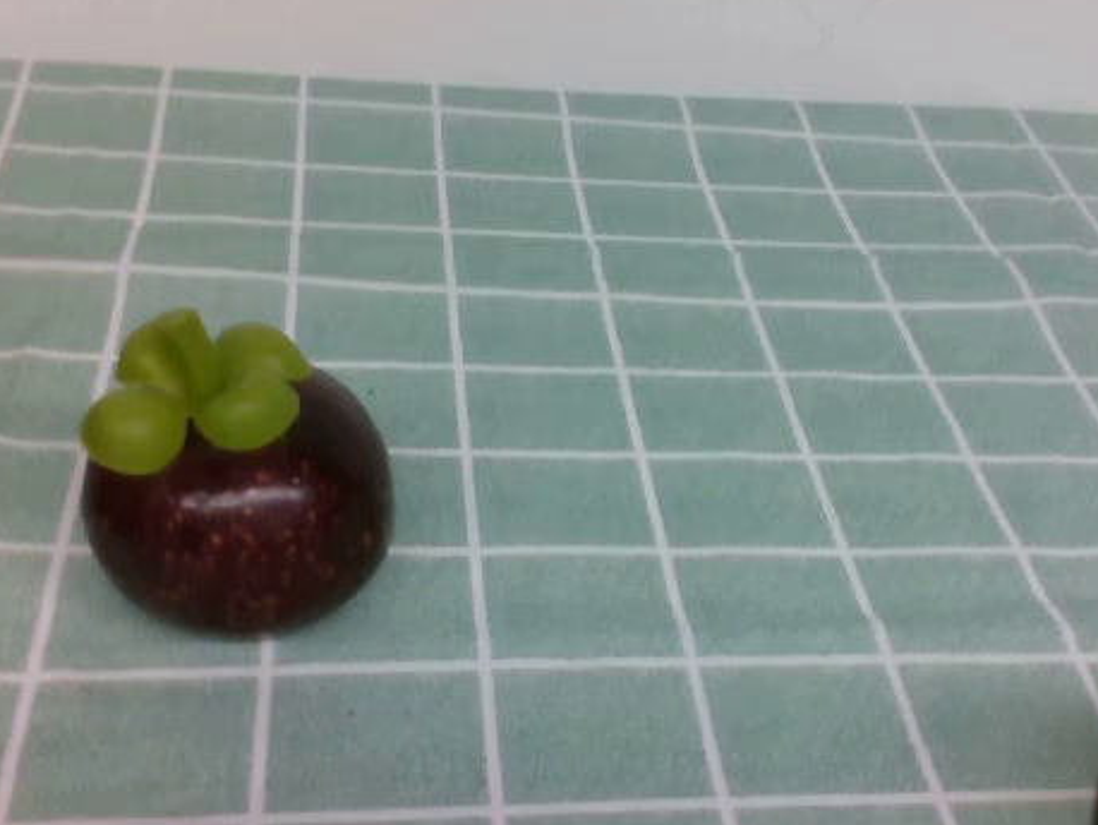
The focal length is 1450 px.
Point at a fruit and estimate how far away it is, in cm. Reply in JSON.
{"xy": [238, 468], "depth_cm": 31.1}
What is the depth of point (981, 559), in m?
0.40
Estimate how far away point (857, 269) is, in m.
0.51
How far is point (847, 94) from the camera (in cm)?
60.7
